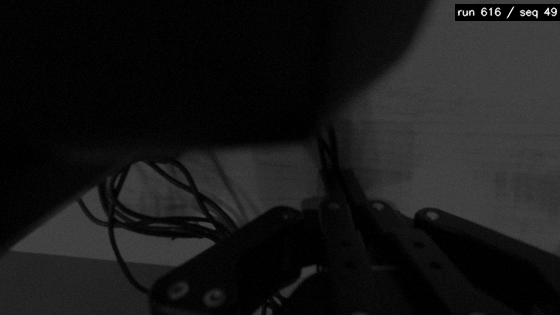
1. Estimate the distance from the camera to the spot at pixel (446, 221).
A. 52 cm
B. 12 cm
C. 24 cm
B.
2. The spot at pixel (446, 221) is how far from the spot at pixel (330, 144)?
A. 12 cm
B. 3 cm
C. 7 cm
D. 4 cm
C.
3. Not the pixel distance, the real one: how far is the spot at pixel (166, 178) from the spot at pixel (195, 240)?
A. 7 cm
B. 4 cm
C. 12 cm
B.
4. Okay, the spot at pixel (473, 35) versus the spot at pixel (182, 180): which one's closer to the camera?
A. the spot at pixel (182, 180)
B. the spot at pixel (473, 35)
B.
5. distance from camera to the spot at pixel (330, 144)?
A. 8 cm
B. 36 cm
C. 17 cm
C.
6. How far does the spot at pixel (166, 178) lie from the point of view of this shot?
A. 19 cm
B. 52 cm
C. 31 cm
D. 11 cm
A.
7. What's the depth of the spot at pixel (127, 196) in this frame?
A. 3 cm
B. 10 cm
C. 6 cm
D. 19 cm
D.
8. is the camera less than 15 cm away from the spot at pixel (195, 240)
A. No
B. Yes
A.
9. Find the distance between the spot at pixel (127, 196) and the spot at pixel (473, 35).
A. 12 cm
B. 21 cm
B.
